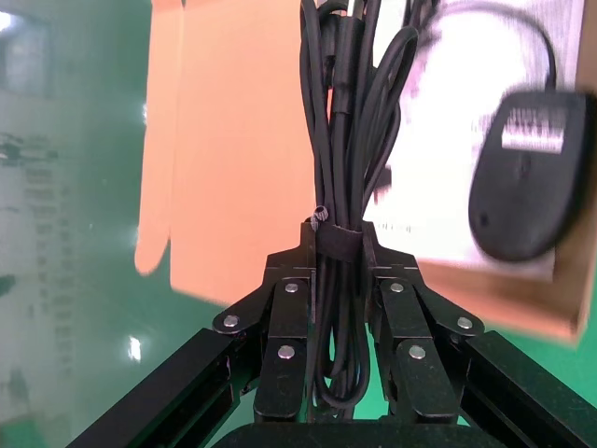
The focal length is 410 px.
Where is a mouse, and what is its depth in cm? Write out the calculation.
Pixel: (530, 178)
Opposite edges: (508, 261), (552, 90)
Size in pixels = sqrt((552 - 508)^2 + (261 - 90)^2) = 177 px
Real size: about 10.3 cm
Depth = focal length * real size / size in pixels = 410 * 10.3 / 177 = 23.9 cm
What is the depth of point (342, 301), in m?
0.152
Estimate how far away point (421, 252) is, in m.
0.294
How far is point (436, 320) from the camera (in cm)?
11.0
